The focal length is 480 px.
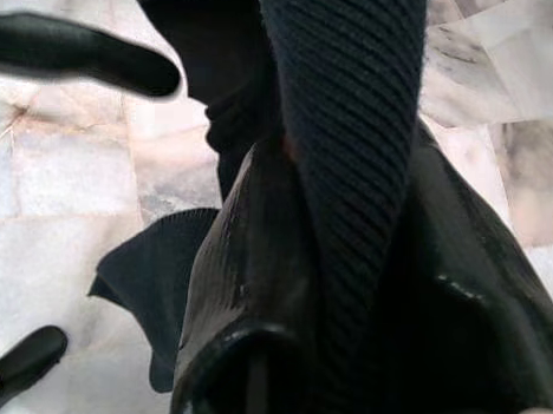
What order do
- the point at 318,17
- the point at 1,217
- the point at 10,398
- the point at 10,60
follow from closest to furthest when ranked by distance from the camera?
the point at 318,17
the point at 10,60
the point at 10,398
the point at 1,217

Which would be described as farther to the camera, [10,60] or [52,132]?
[52,132]

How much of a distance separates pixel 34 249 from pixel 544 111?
1150 mm

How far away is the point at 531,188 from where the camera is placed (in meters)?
1.015

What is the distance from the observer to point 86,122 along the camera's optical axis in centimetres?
100.4

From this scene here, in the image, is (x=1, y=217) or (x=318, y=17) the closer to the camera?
(x=318, y=17)

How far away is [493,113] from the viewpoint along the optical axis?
1.093 m

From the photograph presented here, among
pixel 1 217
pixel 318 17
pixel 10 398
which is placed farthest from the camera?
pixel 1 217

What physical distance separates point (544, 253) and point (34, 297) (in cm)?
97.5

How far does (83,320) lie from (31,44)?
2.521ft

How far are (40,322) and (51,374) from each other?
0.090 meters

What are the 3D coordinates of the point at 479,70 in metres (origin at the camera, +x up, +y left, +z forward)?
(0.341, -0.503, 1.147)

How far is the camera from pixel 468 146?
1048 millimetres

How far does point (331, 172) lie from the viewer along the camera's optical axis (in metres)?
0.057

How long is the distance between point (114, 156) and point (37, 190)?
15.8 centimetres

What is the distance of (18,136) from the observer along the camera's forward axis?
981mm

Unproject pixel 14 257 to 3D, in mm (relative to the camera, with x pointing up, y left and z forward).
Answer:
(-91, 477, 879)

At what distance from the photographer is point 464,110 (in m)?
1.090

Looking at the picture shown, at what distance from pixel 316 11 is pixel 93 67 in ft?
0.456

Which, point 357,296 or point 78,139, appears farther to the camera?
point 78,139

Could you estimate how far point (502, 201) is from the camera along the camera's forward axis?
0.997m

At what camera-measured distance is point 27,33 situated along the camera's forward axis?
155 mm

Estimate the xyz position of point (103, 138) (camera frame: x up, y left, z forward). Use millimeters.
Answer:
(144, 362, 991)
